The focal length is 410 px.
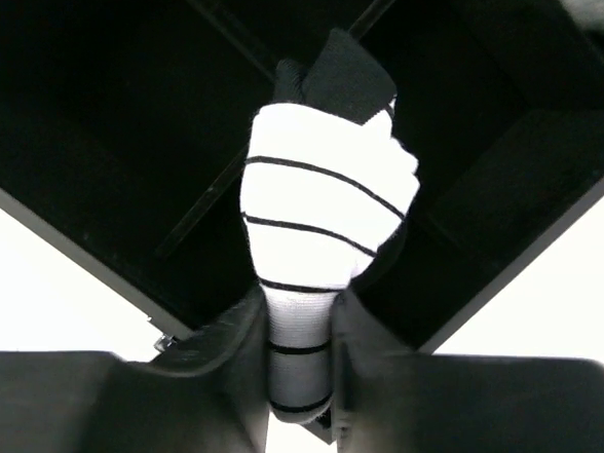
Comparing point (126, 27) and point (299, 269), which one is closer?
point (299, 269)

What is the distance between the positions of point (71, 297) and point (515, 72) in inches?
9.13

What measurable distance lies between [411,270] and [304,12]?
0.117 m

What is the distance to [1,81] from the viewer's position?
146 mm

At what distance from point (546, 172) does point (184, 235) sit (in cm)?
13.2

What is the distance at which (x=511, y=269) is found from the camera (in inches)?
5.04

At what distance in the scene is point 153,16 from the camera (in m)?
0.169

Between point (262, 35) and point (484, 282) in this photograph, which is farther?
point (262, 35)

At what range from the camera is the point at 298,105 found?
102 millimetres

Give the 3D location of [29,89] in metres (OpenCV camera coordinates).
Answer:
(-0.106, -0.053, 0.160)

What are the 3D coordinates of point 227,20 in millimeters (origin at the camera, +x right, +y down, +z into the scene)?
(-23, -64, 126)

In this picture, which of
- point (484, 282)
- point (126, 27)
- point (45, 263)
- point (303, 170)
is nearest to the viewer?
point (303, 170)

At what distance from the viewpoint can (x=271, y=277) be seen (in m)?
0.108

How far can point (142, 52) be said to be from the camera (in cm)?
17.2

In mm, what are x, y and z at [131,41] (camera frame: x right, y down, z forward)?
(-71, -77, 171)

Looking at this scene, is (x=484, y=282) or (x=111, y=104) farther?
(x=111, y=104)

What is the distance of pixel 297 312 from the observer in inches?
4.32

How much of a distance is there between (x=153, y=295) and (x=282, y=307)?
0.044 metres

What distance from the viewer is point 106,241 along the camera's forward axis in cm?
12.7

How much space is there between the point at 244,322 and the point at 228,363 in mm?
27

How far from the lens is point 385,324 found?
0.513ft

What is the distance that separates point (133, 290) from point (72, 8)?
4.14 inches

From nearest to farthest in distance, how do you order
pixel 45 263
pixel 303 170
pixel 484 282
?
pixel 303 170, pixel 484 282, pixel 45 263
